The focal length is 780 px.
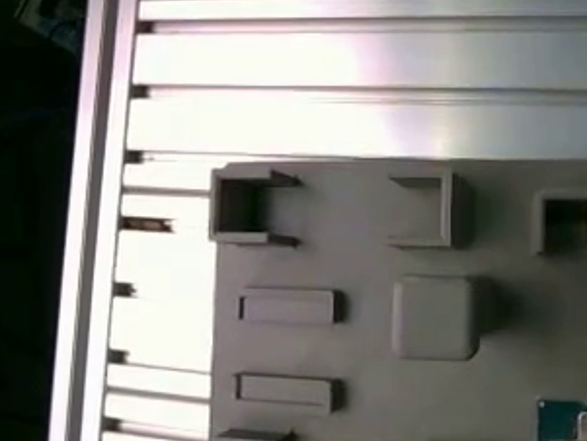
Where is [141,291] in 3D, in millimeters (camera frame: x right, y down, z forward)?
(-76, 36, 405)

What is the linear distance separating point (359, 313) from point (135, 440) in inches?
5.35

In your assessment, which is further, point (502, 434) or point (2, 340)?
point (2, 340)

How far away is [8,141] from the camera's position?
5.063 ft

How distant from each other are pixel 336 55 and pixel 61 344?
202mm

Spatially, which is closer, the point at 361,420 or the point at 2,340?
the point at 361,420

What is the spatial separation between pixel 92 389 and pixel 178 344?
0.165 ft

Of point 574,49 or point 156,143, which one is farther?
point 156,143

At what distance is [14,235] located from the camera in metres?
1.519

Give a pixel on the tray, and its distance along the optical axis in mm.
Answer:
(408,320), 244 mm

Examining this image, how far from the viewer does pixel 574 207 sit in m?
0.308

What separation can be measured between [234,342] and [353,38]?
0.156 meters

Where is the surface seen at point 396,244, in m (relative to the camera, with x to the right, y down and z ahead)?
(0.046, 0.011, 0.341)

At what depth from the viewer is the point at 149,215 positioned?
406 mm

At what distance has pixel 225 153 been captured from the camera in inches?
15.49

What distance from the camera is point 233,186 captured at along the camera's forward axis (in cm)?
36.3

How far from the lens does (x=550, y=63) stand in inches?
12.98

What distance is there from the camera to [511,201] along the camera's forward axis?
0.330 meters
